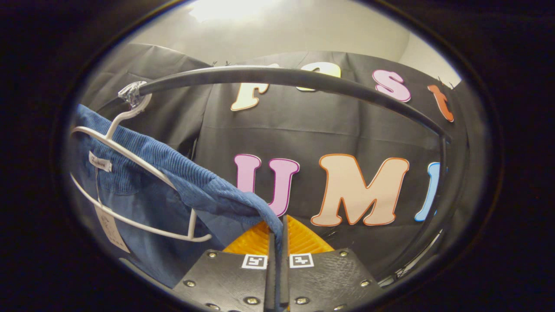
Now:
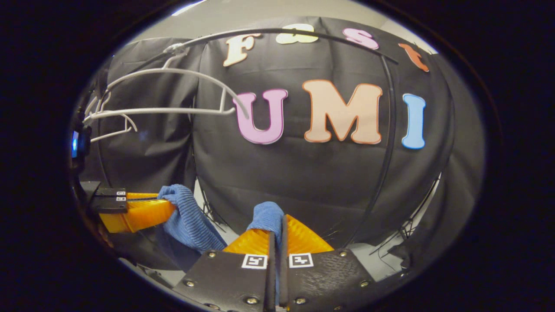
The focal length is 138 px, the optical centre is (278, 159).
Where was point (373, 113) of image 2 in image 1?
[393, 194]
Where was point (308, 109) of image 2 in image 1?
[320, 191]
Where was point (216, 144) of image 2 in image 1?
hidden
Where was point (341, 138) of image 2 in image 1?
[351, 222]
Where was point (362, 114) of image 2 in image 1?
[381, 197]
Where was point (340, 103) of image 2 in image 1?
[360, 185]
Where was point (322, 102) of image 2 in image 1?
[339, 184]
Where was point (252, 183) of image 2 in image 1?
hidden
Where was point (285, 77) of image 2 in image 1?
[298, 143]
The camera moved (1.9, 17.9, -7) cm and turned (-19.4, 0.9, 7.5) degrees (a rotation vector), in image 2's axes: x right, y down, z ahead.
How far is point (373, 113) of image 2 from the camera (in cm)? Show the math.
In image 1: (393, 194)
Lens distortion: too large to triangulate
Depth by eye ≈ 44.7 cm
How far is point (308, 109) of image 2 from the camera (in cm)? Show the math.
In image 1: (320, 191)
Lens distortion: too large to triangulate
Depth by eye ≈ 53.7 cm
